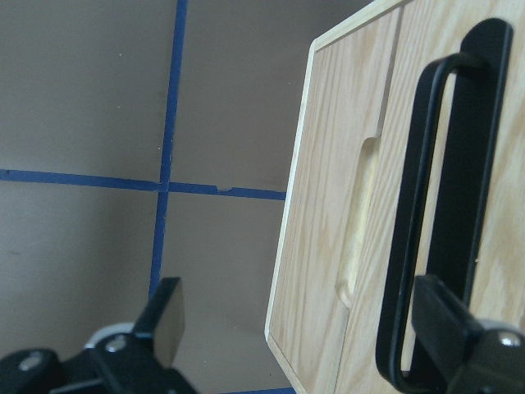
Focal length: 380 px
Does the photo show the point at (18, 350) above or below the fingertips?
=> In the photo, the point at (18, 350) is below the fingertips.
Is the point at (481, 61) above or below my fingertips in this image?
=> In the image, the point at (481, 61) is above the fingertips.
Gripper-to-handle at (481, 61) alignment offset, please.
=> Roughly 8.8 centimetres to the right and 9.6 centimetres up.
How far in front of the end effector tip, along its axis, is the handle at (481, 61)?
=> Close to 4.5 centimetres.
